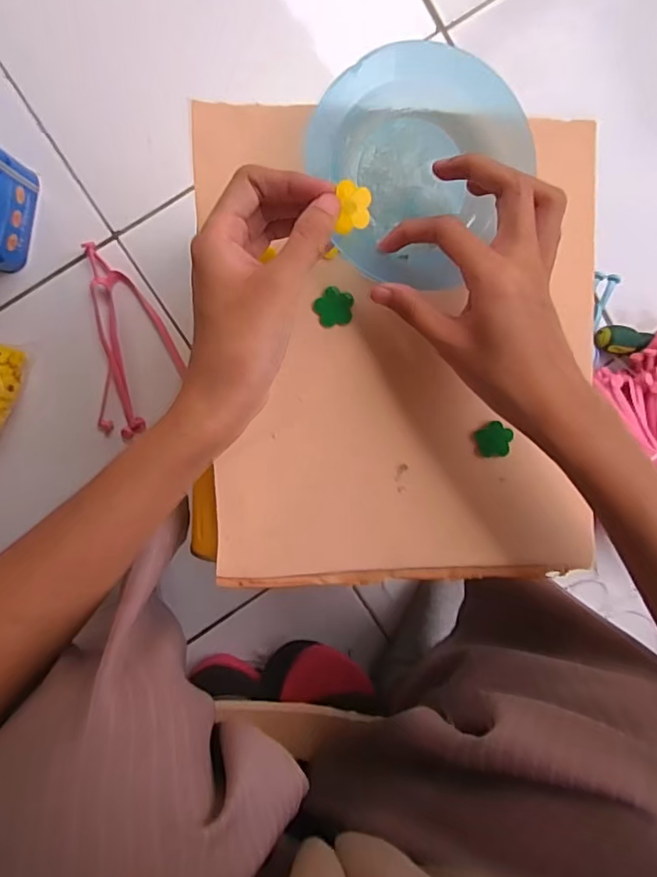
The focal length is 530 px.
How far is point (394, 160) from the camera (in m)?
0.29
